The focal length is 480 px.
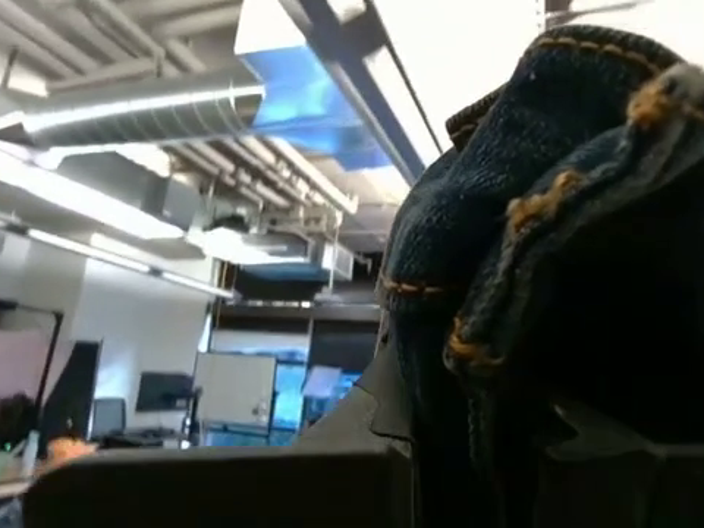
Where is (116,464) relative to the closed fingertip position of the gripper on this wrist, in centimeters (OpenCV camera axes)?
(-3.9, -0.5, -7.1)

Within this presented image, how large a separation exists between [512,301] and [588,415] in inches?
0.73

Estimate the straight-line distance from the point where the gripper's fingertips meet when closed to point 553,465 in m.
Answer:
0.058

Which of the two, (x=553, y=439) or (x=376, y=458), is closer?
(x=376, y=458)

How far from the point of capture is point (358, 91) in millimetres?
1181

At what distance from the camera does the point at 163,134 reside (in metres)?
1.859

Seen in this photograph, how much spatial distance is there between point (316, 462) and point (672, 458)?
26mm

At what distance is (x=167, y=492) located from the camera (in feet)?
0.120

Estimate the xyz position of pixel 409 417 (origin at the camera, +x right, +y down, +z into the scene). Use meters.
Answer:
(0.008, 0.021, 0.066)

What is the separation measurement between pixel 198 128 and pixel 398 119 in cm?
89.8

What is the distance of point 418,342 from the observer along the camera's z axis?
7.5 centimetres

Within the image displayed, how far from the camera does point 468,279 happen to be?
0.072 metres

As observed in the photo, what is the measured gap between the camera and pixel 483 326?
0.219 feet

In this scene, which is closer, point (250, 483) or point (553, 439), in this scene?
point (250, 483)

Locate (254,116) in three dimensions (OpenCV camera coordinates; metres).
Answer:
(-0.350, -0.538, 1.780)

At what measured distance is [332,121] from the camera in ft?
5.744

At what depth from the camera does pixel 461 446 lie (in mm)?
73

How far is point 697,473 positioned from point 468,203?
0.046 meters

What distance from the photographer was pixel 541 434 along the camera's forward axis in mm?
58

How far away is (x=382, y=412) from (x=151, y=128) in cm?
197.9

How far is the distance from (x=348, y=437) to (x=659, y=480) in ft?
0.118

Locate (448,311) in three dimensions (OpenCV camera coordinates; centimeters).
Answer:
(1.5, 0.7, 7.3)
